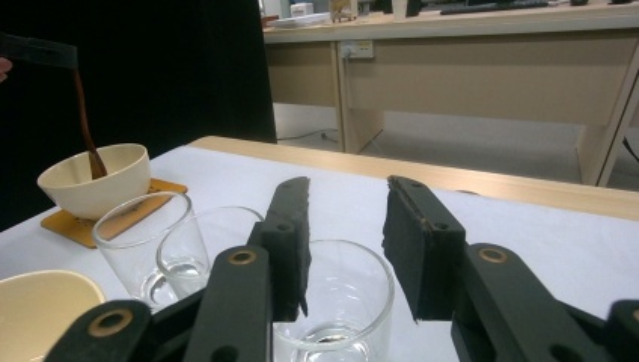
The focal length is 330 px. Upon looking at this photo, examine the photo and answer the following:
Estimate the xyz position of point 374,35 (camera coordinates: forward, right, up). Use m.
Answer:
(1.531, 0.258, 0.685)

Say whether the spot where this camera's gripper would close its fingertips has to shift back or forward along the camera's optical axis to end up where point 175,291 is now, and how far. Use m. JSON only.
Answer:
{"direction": "forward", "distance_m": 0.094}

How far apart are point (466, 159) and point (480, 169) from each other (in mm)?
138

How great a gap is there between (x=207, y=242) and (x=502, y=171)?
180.5 cm

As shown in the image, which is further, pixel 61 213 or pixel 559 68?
pixel 559 68

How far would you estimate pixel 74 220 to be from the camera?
41.8 cm

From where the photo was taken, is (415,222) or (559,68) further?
(559,68)

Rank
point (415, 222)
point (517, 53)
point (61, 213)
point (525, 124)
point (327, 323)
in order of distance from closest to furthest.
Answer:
point (415, 222)
point (327, 323)
point (61, 213)
point (517, 53)
point (525, 124)

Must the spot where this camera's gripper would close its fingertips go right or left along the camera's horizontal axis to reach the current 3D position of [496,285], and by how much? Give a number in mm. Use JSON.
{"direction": "right", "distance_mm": 23}

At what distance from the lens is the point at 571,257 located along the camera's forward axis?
0.28 meters

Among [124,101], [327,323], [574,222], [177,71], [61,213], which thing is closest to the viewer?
[327,323]

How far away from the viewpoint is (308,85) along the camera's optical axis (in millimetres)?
1891

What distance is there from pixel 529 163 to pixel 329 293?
1.91 metres

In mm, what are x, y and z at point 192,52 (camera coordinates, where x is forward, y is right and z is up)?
(1260, -491, 500)

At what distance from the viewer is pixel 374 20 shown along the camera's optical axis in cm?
168.1

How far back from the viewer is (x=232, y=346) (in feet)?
0.16

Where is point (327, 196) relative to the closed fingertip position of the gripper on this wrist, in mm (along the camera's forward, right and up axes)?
(296, 2, -12)

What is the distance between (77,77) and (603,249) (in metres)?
0.58

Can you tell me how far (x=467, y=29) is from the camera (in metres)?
1.33

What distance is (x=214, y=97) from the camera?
1377 millimetres

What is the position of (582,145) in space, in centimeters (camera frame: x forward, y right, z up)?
(167.5, 135.5, 18.6)

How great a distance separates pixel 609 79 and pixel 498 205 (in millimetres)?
1305

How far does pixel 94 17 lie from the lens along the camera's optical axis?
97.6 cm

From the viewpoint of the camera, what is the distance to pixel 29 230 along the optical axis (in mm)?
419

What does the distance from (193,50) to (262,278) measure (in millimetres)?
1393

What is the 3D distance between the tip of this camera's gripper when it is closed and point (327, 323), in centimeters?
14.7

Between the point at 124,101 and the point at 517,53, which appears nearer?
the point at 124,101
